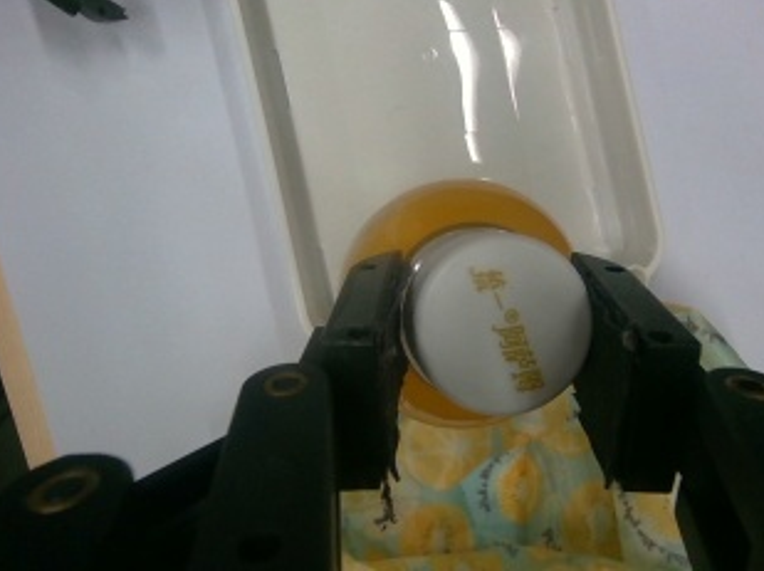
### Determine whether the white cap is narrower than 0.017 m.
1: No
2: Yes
1: No

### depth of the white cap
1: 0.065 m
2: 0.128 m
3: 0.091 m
3: 0.091 m

